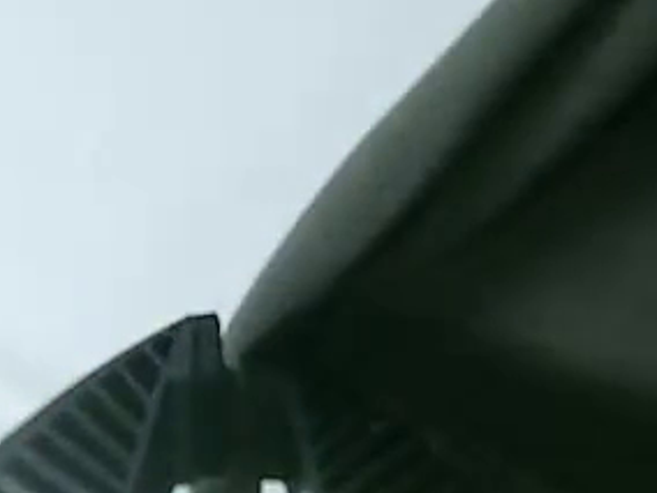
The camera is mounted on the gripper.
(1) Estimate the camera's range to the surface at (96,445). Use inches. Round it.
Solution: The surface at (96,445) sits about 4 inches away.
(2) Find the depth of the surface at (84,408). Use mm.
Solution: Its depth is about 116 millimeters.
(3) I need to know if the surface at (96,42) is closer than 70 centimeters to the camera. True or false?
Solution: True
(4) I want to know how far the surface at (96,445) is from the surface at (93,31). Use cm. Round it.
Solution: 35 centimeters
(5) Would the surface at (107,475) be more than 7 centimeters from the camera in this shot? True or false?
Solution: True
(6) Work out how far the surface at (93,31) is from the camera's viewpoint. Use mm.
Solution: Somewhere near 430 millimeters.
